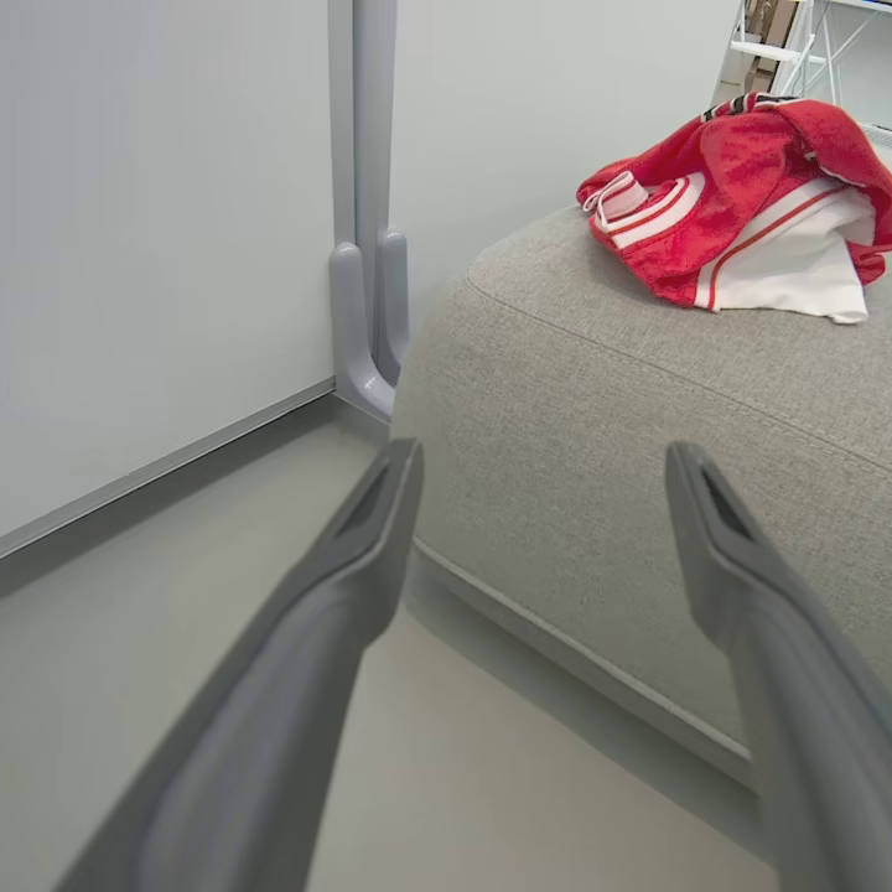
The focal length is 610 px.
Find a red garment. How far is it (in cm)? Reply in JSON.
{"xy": [769, 162], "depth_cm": 34.2}
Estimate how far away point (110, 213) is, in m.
0.434
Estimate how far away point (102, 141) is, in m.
0.408
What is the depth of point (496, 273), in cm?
40.9
